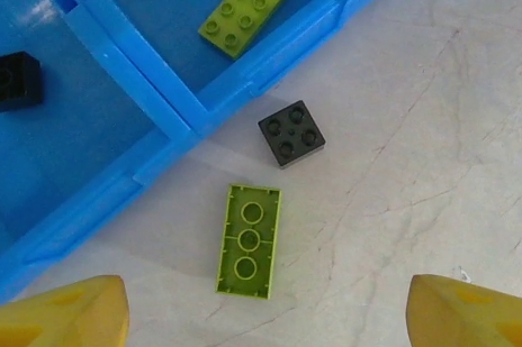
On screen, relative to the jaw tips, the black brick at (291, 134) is higher.
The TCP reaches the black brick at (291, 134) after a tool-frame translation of 1.8 cm to the right, 4.7 cm down and 17.5 cm forward.
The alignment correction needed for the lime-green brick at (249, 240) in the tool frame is 0.8 cm to the left and 9.9 cm down.
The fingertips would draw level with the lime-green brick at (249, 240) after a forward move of 13.8 cm.
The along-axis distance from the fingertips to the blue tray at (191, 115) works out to 14.5 cm.
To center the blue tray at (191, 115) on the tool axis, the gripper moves 3.7 cm to the left and 2.1 cm down.
